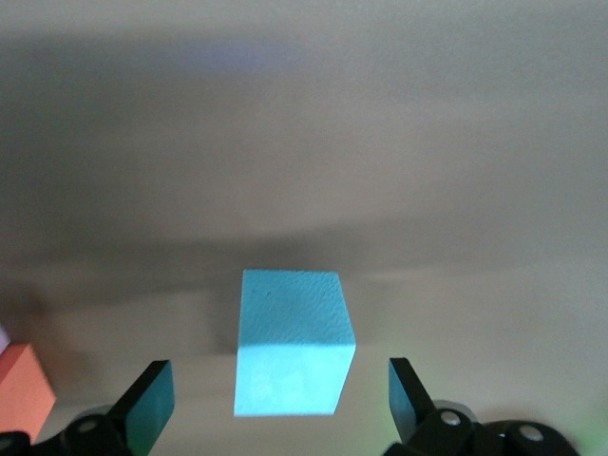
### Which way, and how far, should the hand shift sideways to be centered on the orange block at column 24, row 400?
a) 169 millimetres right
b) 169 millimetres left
b

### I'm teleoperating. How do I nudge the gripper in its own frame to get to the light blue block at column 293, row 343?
5 millimetres right, then 4 millimetres up, then 13 millimetres forward

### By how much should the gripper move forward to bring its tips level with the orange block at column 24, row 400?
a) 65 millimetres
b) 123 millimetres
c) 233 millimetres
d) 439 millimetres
a

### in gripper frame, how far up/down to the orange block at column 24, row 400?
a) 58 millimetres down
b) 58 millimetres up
a

